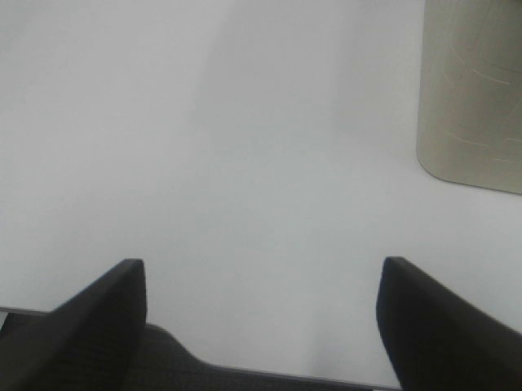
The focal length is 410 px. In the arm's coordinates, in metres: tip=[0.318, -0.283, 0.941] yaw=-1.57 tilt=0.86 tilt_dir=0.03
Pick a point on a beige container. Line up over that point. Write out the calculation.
Beige container: at (473, 89)
Spot straight below the gripper: (262, 359)
Error right in the picture: about 0.153 m
Error up in the picture: about 0.171 m
Picture right, in the arm's axes = (cos(yaw), sin(yaw)) = (cos(-1.57), sin(-1.57)) = (0.001, -1.000)
Picture up, in the arm's axes = (-sin(yaw), cos(yaw)) = (1.000, 0.001)
Move = error right * picture right + error up * picture up = 0.153 * (0.001, -1.000) + 0.171 * (1.000, 0.001) = (0.171, -0.153) m
Target = tip + move = (0.318, -0.283) + (0.171, -0.153) = (0.489, -0.436) m
Length of the move = sqrt(0.171^2 + (-0.153)^2) = 0.229 m
Lined up before moving (within 0.02 m)? 0.229 >= 0.02, so no
